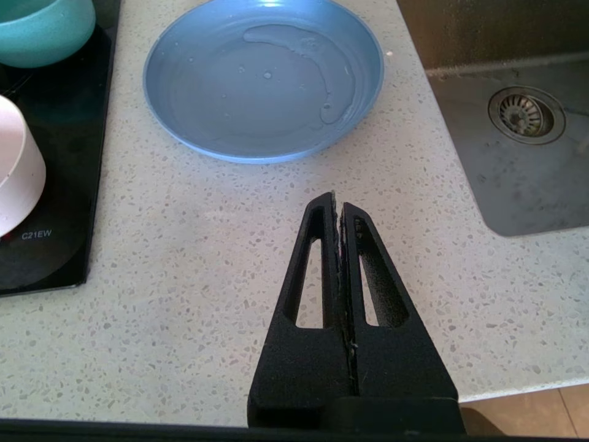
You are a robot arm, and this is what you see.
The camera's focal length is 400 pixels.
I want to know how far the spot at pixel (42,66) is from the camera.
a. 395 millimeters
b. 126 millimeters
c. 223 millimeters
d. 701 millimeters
a

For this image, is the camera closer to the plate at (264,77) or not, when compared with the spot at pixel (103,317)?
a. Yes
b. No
b

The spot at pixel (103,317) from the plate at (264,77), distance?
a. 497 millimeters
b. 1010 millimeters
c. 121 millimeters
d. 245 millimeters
d

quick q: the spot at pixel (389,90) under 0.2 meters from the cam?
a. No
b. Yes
a

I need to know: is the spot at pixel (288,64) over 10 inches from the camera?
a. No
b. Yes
b

